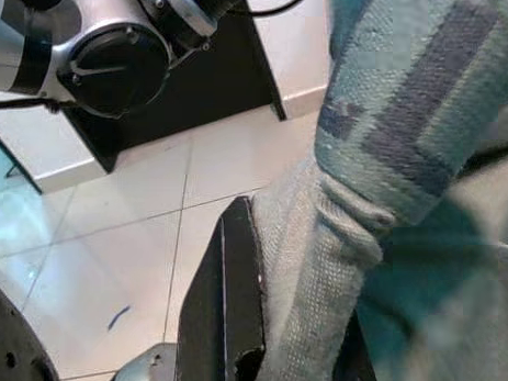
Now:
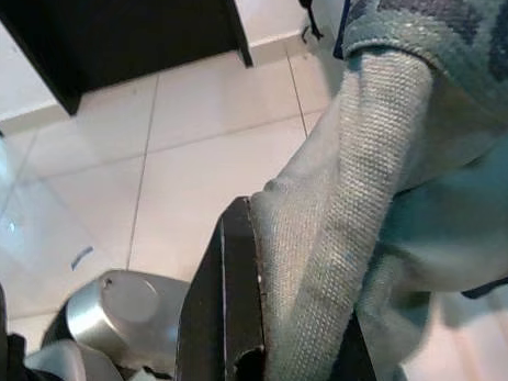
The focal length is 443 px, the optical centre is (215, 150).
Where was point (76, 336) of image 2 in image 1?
out of view
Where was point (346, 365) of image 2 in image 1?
on the gripper
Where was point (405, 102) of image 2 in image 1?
moved
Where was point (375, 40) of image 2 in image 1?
moved
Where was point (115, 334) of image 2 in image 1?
out of view
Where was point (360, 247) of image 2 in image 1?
on the gripper
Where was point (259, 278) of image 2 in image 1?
on the gripper
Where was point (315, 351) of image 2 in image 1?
on the gripper
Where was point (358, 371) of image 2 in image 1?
on the gripper
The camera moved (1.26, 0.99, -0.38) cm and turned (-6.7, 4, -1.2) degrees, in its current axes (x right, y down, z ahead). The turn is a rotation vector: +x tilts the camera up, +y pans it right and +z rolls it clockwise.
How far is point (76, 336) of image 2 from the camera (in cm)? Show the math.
In image 1: out of view, so can't triangulate
Depth by eye ≈ 36.0 cm
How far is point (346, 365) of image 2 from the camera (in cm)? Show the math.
In image 1: it moves with the camera, so can't triangulate
Depth by eye ≈ 6.1 cm
